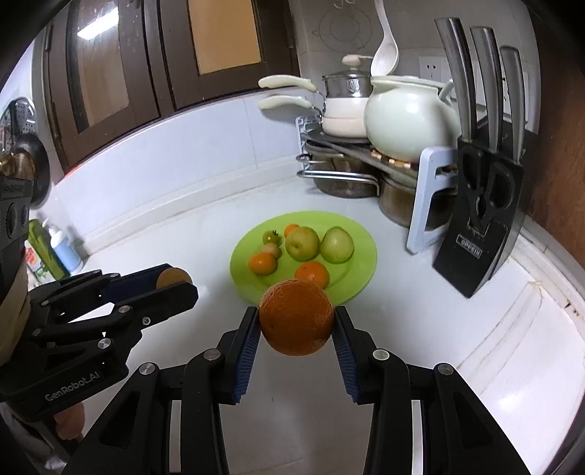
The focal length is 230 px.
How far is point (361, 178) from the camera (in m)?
0.40
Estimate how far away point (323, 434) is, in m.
0.16
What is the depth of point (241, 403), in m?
0.19
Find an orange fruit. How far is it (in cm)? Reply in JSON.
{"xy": [295, 310], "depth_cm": 9.8}
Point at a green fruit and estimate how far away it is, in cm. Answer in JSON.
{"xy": [336, 244], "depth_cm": 30.2}
